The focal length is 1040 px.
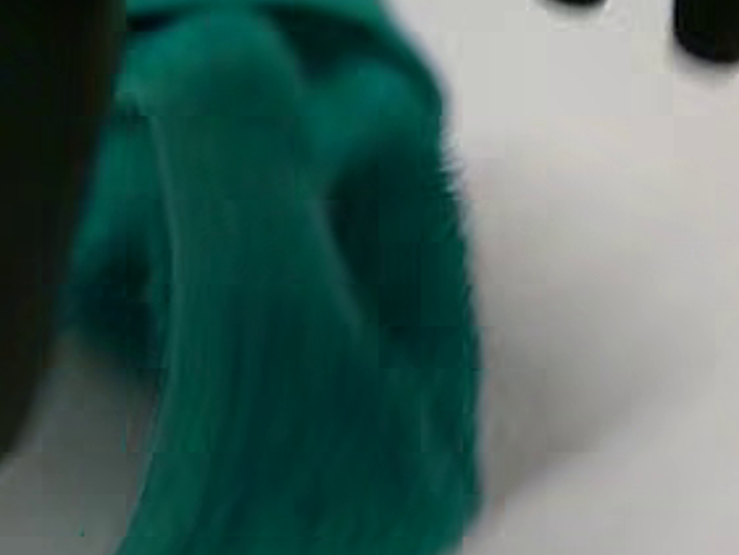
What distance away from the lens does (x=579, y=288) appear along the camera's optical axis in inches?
11.66

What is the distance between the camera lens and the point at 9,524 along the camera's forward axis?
19.4cm

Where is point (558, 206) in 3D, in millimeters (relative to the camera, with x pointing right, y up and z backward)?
(56, 21, -307)

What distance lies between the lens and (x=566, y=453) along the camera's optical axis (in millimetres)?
265

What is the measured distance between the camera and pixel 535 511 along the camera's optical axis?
0.251 m

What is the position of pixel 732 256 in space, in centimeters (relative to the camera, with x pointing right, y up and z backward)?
(12.3, 0.8, -34.1)

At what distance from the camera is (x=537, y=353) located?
0.904ft

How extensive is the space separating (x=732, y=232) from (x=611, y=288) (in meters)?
0.072

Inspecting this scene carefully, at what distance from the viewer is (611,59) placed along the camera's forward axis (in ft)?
1.167

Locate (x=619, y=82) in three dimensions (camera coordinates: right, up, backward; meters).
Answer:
(0.085, 0.066, -0.353)

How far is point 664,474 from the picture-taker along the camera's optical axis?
10.93 inches

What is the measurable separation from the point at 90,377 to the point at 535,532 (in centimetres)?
10.9

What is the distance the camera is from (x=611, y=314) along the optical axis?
0.297 m

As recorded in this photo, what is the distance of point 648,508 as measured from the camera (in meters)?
0.269

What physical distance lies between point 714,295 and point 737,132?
0.084 metres

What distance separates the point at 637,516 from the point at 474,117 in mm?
124
